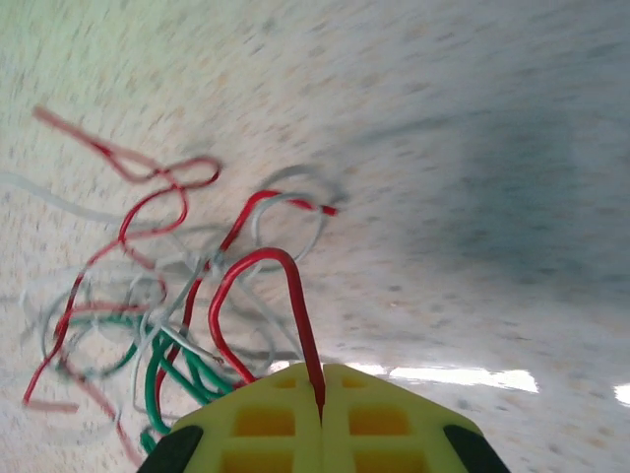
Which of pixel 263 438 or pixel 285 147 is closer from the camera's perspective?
pixel 263 438

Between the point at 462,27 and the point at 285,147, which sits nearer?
the point at 462,27

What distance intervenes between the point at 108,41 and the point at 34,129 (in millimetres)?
71

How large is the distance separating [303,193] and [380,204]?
28 millimetres

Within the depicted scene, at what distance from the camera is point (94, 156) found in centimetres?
18.2

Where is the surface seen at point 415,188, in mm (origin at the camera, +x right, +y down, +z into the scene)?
(31, -16, 121)

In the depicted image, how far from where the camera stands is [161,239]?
0.172 meters

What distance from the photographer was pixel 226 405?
70mm

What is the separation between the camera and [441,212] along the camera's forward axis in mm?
119

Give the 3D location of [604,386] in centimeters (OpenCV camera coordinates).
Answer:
(8.2, 4.2, 10.8)

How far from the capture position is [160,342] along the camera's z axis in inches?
7.04

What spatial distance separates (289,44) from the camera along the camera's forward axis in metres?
0.130

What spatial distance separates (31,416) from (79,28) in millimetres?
241

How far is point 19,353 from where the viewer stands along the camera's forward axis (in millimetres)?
245

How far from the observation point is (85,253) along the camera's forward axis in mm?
198

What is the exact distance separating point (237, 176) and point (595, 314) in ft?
0.409
